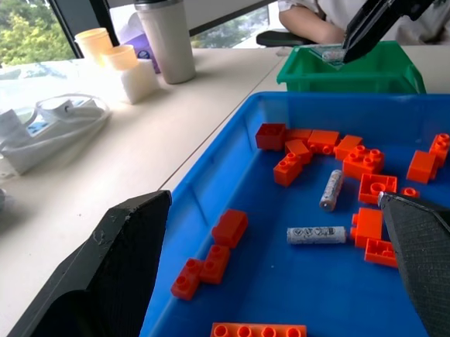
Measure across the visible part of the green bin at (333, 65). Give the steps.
Physical span ≈ 16.2 cm
Edges: (284, 65), (415, 67)
Span in the image = sqrt((415 - 284)^2 + (67 - 65)^2) = 131 px
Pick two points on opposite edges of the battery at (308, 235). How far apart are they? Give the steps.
Physical span ≈ 4.6 cm
Edges: (286, 236), (345, 234)
Span in the image = sqrt((345 - 286)^2 + (236 - 234)^2) = 59 px
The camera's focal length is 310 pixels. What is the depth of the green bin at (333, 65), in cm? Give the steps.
Depth = focal length * physical span / span in the image = 310 * 16.2 / 131 = 38.3 cm
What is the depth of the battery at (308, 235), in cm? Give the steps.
Depth = focal length * physical span / span in the image = 310 * 4.6 / 59 = 24.2 cm
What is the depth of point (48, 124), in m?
0.441
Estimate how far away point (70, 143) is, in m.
0.460
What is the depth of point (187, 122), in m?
0.468
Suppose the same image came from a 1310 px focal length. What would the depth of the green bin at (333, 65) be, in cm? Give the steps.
Depth = focal length * physical span / span in the image = 1310 * 16.2 / 131 = 162.0 cm
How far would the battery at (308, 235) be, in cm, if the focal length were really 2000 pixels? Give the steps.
Depth = focal length * physical span / span in the image = 2000 * 4.6 / 59 = 155.9 cm
